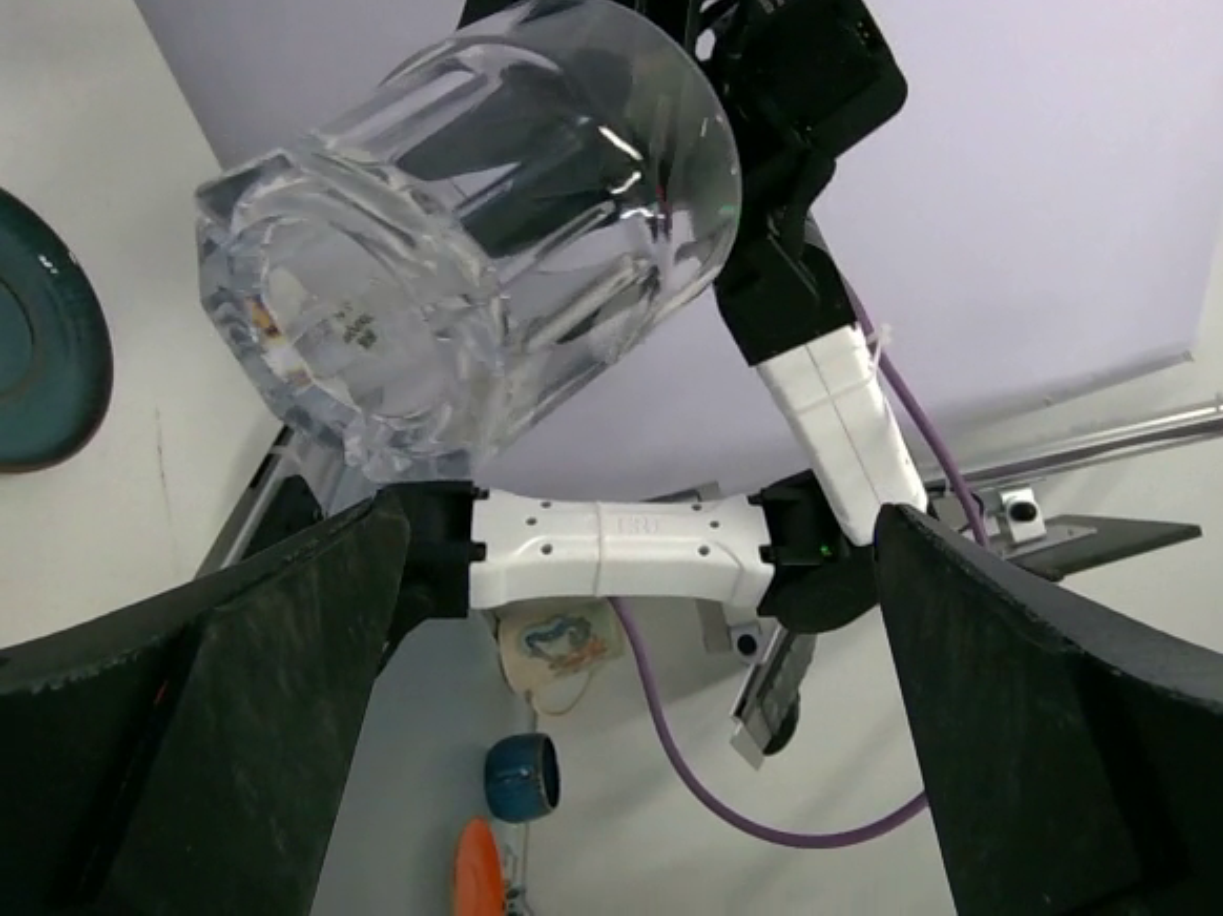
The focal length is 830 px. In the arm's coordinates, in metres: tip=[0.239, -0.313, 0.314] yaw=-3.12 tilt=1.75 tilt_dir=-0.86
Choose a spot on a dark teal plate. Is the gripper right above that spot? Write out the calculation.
Dark teal plate: pixel (53, 328)
Going straight down, the gripper lands: left of the picture
Error right in the picture: about -0.096 m (measured in the arm's xy plane; from this camera angle, the point appears right of the landing spot)
Error up in the picture: about 0.261 m
Picture right, in the arm's axes = (cos(yaw), sin(yaw)) = (cos(-3.12), sin(-3.12)) = (-1.000, -0.022)
Picture up, in the arm's axes = (-sin(yaw), cos(yaw)) = (0.022, -1.000)
Move = error right * picture right + error up * picture up = -0.096 * (-1.000, -0.022) + 0.261 * (0.022, -1.000) = (0.102, -0.259) m
Target = tip + move = (0.239, -0.313) + (0.102, -0.259) = (0.341, -0.572) m
Distance to move = sqrt(0.102^2 + (-0.259)^2) = 0.278 m
Lined up (within 0.02 m)? 0.278 >= 0.02, so no
